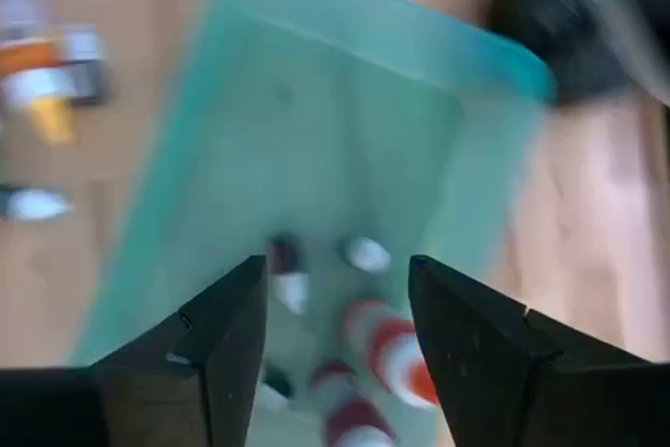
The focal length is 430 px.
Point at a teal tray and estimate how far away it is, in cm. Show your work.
Location: (348, 123)
Edges: (151, 147), (484, 270)
Size in the image = sqrt((484 - 151)^2 + (270 - 147)^2) = 355 px
True size: about 23.5 cm
Distance = focal length * true size / size in the image = 430 * 23.5 / 355 = 28.5 cm
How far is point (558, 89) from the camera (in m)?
0.281
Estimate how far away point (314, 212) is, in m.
0.284
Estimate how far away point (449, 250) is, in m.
0.294
